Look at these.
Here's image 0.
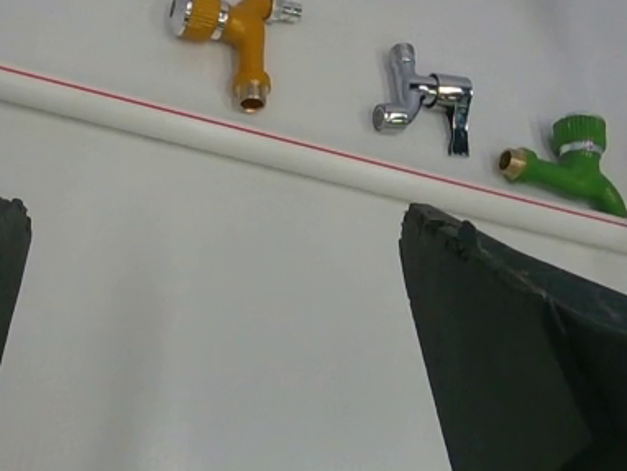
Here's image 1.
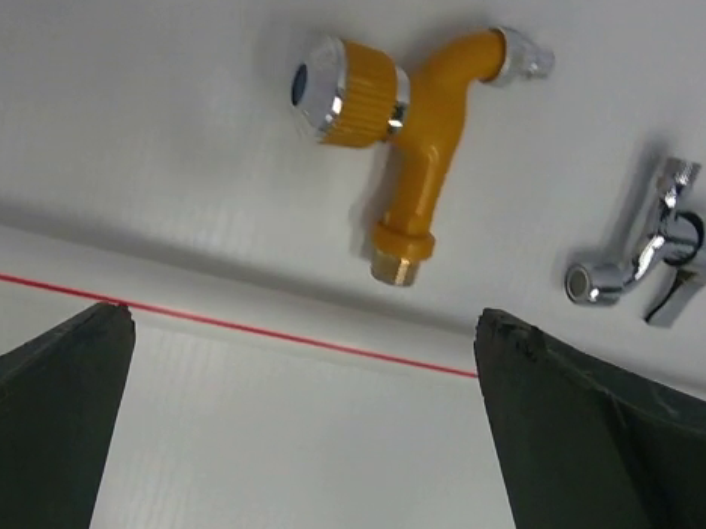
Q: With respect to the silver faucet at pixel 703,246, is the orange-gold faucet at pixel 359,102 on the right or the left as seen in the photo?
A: left
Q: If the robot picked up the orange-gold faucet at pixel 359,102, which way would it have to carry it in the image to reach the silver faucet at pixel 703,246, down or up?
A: down
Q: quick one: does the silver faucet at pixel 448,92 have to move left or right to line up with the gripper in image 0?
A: left
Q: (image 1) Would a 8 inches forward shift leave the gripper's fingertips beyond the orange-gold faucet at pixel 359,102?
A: yes
